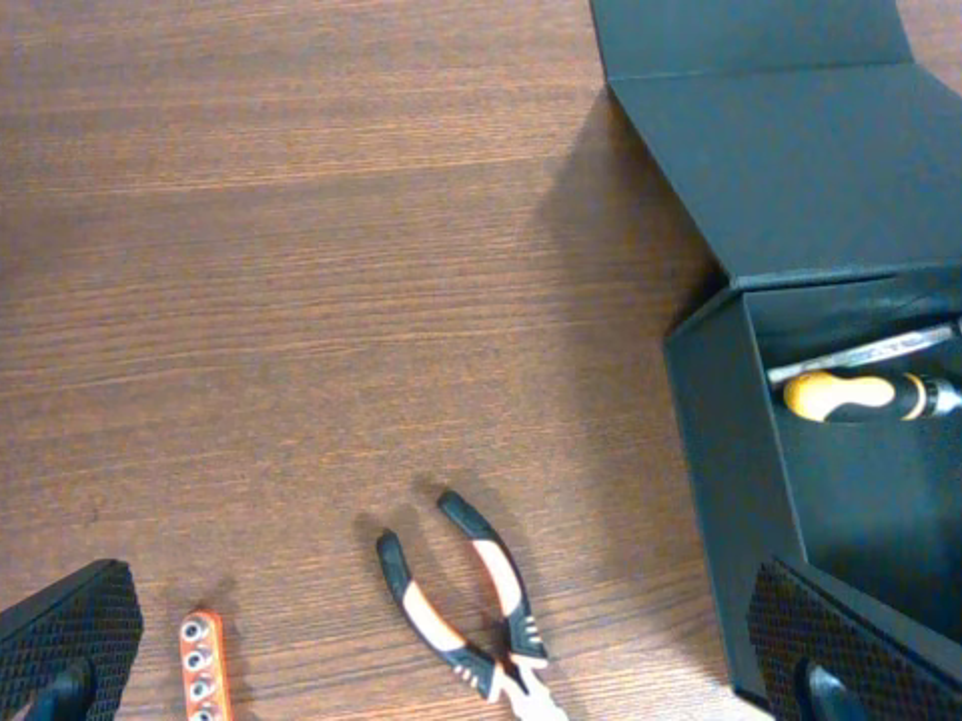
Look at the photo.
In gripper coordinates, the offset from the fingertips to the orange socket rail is 11.6 cm to the left, 17.6 cm down and 14.0 cm forward.
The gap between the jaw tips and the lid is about 34.0 cm.
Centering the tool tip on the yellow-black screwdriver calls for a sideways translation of 23.0 cm to the right.
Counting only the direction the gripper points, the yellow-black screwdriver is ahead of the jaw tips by 21.8 cm.
